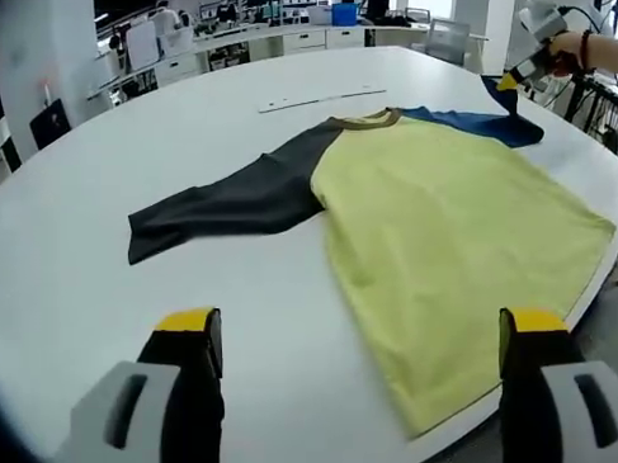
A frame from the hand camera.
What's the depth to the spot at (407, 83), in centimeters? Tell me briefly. In this image, the depth of the spot at (407, 83) is roughly 57.9 cm.
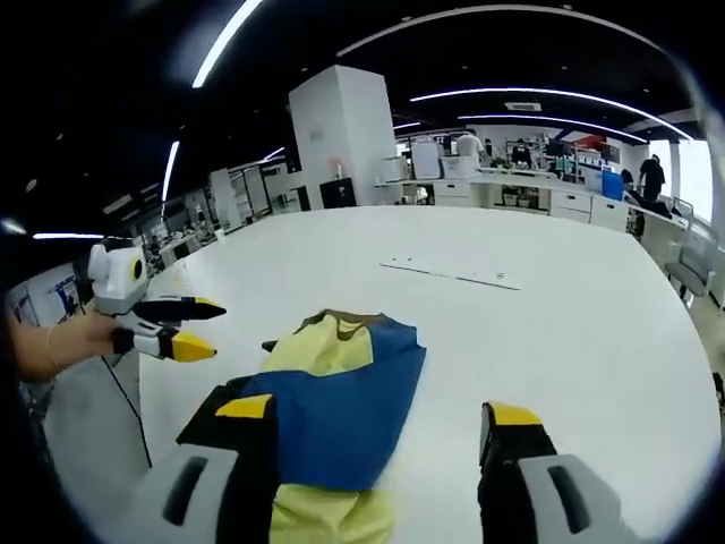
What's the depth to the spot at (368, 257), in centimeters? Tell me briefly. In this image, the depth of the spot at (368, 257) is roughly 57.3 cm.
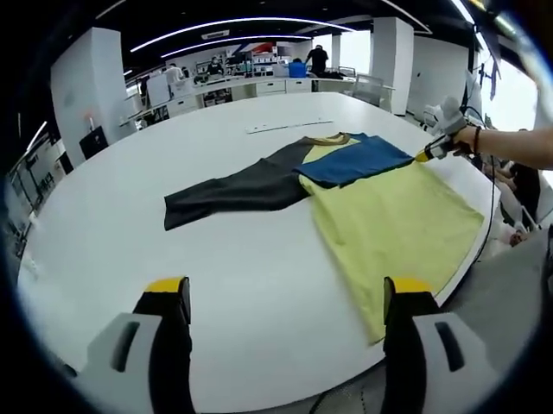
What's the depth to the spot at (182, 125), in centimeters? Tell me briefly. In this image, the depth of the spot at (182, 125) is roughly 66.0 cm.
